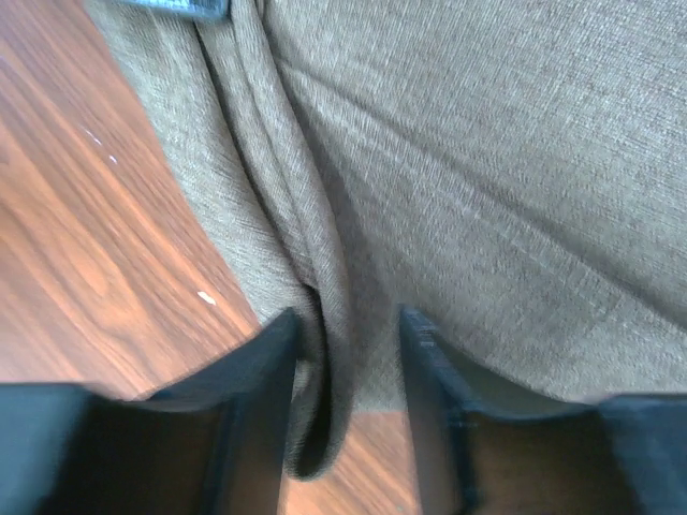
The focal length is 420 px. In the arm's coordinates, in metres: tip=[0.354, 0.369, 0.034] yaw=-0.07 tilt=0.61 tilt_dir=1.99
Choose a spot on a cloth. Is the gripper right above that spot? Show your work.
Cloth: at (470, 161)
Going straight down, the gripper lands at: (348, 315)
Error right in the picture ≈ 0.036 m
Error up in the picture ≈ 0.053 m
Picture right, in the arm's axes = (cos(yaw), sin(yaw)) = (cos(-0.07), sin(-0.07)) = (0.998, -0.070)
Picture up, in the arm's axes = (-sin(yaw), cos(yaw)) = (0.070, 0.998)
Move = error right × picture right + error up × picture up = 0.036 × (0.998, -0.070) + 0.053 × (0.070, 0.998) = (0.040, 0.050) m
Target = tip + move = (0.354, 0.369) + (0.040, 0.050) = (0.394, 0.419) m
Distance to move = √(0.040² + 0.050²) = 0.064 m
Lined up (within 0.02 m)? 0.064 ≥ 0.02, so no
